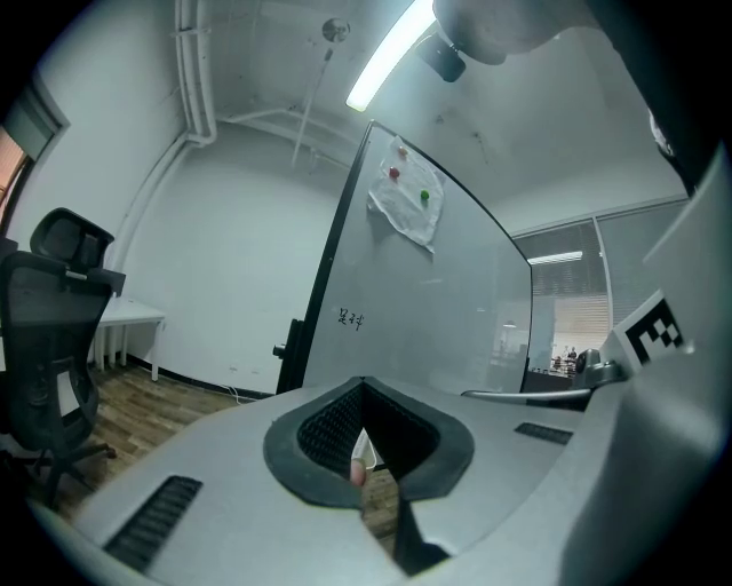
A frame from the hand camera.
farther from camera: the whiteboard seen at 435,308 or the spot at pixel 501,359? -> spot at pixel 501,359
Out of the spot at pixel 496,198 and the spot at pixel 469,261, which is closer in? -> spot at pixel 469,261
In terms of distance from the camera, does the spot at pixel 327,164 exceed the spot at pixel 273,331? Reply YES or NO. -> YES.
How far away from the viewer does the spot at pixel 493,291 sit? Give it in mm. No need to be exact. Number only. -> 543
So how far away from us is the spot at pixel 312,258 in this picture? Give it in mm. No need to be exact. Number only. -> 2047
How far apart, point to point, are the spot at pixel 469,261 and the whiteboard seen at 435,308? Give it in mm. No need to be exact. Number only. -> 223
